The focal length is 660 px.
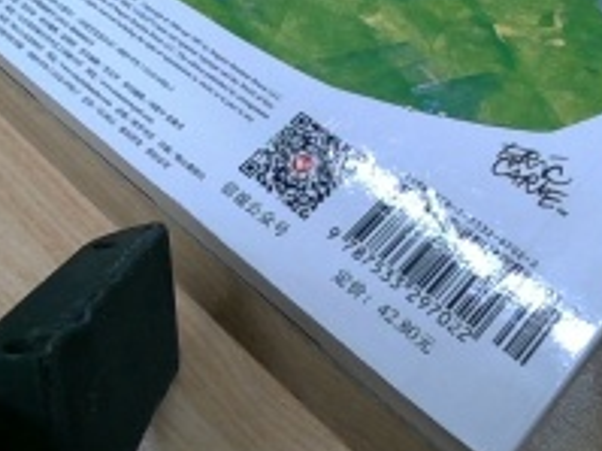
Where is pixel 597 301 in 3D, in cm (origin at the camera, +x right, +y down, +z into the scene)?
(4.2, 1.1, 8.8)

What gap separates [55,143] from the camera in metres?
0.12

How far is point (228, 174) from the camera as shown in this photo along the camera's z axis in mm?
105

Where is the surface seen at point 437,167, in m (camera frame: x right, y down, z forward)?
(0.021, -0.009, 0.101)

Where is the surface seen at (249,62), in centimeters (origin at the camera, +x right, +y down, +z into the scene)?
(-0.8, -2.8, 11.5)

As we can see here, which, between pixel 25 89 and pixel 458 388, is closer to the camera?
pixel 458 388

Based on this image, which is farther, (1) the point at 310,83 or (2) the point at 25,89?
(2) the point at 25,89

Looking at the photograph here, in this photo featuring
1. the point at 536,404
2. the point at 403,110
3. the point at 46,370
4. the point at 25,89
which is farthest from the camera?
the point at 25,89

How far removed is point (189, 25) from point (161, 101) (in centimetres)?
1.7

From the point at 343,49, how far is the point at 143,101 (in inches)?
1.38

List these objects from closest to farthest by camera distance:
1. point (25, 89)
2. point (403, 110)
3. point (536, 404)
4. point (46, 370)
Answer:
point (46, 370), point (536, 404), point (403, 110), point (25, 89)

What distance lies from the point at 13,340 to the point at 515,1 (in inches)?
3.79

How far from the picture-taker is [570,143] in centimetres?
10.0

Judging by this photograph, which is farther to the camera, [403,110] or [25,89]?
[25,89]

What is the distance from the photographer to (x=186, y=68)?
116mm

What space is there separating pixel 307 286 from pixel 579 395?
45 mm

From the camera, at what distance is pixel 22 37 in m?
0.12

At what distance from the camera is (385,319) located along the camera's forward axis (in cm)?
9.1

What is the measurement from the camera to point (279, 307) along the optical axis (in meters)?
0.10

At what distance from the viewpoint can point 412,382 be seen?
0.09m

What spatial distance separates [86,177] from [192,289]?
3.0 centimetres

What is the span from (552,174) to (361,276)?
0.111ft

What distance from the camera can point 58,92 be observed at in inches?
4.66
